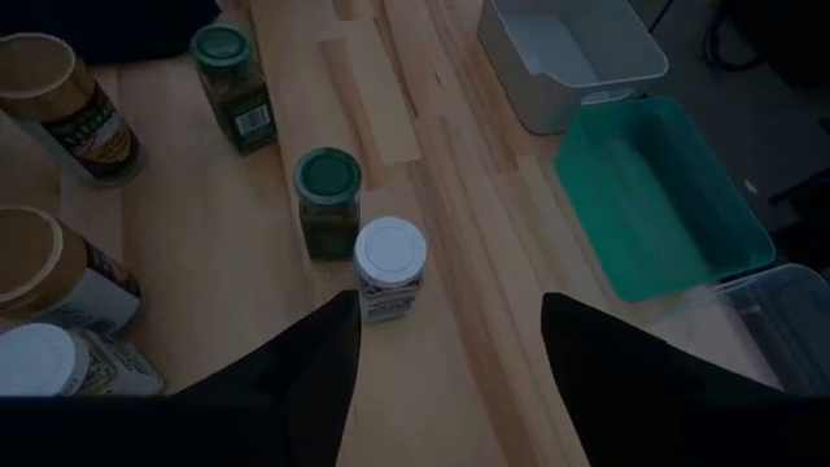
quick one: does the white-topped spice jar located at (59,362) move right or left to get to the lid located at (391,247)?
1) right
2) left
1) right
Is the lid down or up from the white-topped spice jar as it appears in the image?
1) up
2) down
1) up
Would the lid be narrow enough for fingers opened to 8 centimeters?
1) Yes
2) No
1) Yes
